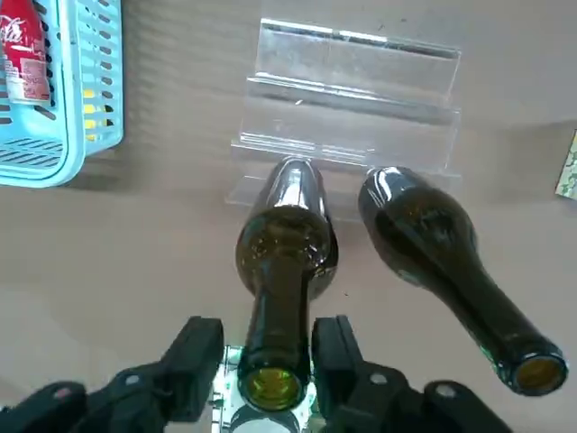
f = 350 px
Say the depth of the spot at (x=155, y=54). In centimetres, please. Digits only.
52.9
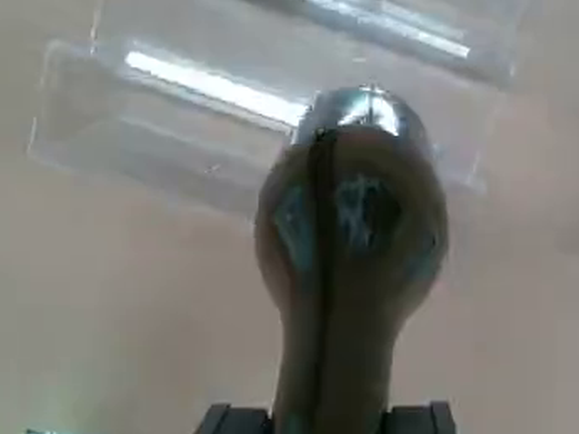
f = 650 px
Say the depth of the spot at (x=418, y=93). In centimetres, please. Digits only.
53.9
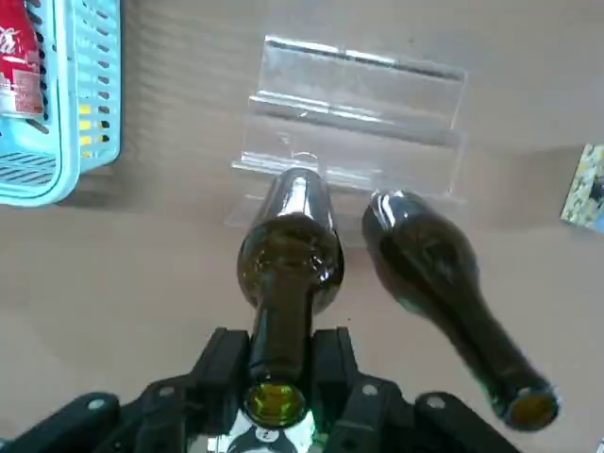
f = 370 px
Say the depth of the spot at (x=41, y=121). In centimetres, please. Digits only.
55.2
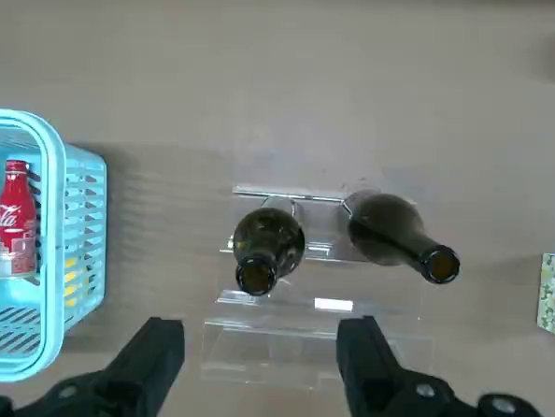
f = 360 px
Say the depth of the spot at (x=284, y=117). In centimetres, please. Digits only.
57.6
